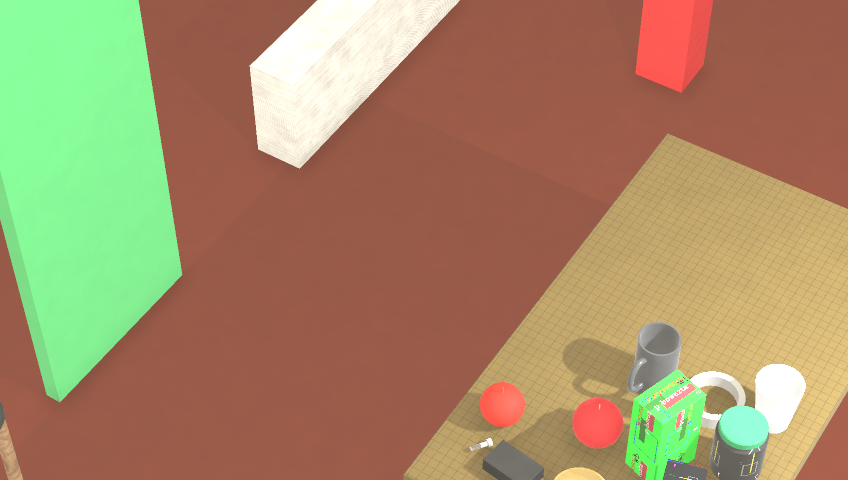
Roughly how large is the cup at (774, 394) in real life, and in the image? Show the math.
Actual size ≈ 8.9 cm
Opposite edges: (765, 416), (788, 366)
Size in the image = √((788 − 765)² + (416 − 366)²) = 55 px
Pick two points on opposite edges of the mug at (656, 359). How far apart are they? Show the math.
Actual size ≈ 6.7 cm
Opposite edges: (635, 354), (677, 364)
Size in the image = √((677 − 635)² + (364 − 354)²) = 43 px
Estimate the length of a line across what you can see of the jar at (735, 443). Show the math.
Actual size ≈ 7.7 cm
Opposite edges: (714, 439), (765, 449)
Size in the image = √((765 − 714)² + (449 − 439)²) = 52 px
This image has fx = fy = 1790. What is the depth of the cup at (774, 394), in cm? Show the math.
Depth = focal length × actual size ÷ size in the image = 1790 × 8.9 ÷ 55 = 289.7 cm
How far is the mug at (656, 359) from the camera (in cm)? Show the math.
Depth = focal length × actual size ÷ size in the image = 1790 × 6.7 ÷ 43 = 278.9 cm
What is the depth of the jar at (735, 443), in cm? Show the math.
Depth = focal length × actual size ÷ size in the image = 1790 × 7.7 ÷ 52 = 265.1 cm
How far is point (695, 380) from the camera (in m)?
2.873
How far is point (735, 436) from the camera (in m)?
2.696
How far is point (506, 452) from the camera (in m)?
2.777
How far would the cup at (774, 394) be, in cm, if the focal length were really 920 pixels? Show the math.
Depth = focal length × actual size ÷ size in the image = 920 × 8.9 ÷ 55 = 148.9 cm
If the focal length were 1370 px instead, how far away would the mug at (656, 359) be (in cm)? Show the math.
Depth = focal length × actual size ÷ size in the image = 1370 × 6.7 ÷ 43 = 213.5 cm
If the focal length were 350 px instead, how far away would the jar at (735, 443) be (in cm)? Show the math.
Depth = focal length × actual size ÷ size in the image = 350 × 7.7 ÷ 52 = 51.8 cm
